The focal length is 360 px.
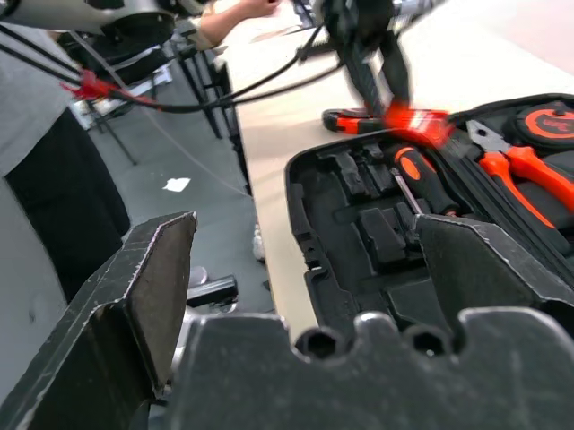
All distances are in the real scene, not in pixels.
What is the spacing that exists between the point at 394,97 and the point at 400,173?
0.263 ft

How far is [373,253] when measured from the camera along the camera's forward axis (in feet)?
0.857

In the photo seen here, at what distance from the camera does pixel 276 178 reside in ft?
1.195

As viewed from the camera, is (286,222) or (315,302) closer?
(315,302)

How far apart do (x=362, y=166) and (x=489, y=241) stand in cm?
27.1

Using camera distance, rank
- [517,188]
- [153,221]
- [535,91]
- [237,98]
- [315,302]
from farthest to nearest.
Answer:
1. [237,98]
2. [535,91]
3. [517,188]
4. [315,302]
5. [153,221]

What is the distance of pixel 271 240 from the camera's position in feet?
1.009

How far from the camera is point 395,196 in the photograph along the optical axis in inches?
12.16

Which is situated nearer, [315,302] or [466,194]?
[315,302]

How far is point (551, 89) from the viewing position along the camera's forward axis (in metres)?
0.383

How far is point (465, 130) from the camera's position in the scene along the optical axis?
0.328 meters

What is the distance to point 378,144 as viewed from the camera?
34.2 cm

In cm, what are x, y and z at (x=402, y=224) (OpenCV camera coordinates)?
(9.1, 1.0, 27.0)

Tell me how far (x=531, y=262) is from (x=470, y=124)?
0.986 ft

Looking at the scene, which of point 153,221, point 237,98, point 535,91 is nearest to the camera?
point 153,221

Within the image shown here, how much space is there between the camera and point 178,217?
0.087 metres

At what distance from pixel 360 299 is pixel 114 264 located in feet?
0.651

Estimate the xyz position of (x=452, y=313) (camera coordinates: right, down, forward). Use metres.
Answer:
(0.041, 0.025, 0.085)

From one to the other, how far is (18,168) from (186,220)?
552 mm

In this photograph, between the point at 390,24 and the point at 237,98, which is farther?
the point at 237,98

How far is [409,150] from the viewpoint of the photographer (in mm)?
320

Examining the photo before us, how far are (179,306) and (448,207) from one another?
241 mm

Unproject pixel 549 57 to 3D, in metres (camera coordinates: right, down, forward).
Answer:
(0.323, -0.186, 0.430)
